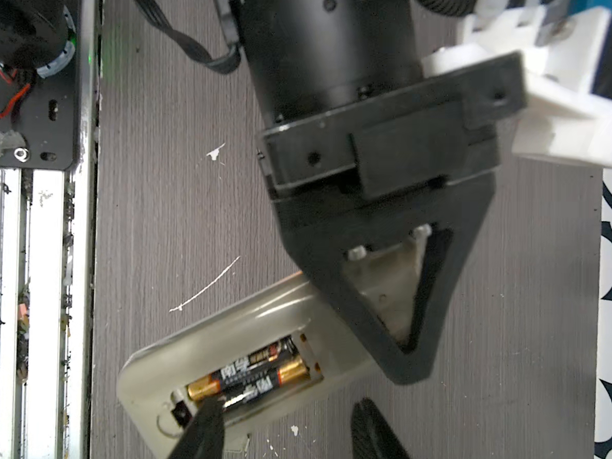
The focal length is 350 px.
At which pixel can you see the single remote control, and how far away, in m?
(246, 329), 0.132 m

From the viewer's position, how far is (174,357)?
0.13 m

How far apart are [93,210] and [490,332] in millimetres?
494

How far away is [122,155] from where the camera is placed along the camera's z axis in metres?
0.30

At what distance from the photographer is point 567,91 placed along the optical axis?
0.395 ft

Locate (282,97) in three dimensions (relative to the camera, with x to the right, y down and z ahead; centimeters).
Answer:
(-0.7, -3.6, 10.1)

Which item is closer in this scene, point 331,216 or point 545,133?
point 331,216

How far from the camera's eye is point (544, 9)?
124 millimetres

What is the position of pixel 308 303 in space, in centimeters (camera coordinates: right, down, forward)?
(0.0, 2.6, 13.2)

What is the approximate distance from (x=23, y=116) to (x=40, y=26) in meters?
0.11

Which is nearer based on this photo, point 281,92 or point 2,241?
point 281,92

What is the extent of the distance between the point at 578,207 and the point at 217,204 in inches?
21.47

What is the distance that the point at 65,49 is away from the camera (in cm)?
26.2

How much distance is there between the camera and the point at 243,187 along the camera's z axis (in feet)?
1.13

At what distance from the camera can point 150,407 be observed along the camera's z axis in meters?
0.13

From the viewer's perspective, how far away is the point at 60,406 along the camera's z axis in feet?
0.94

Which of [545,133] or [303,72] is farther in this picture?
[545,133]

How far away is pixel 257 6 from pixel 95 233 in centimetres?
27.1
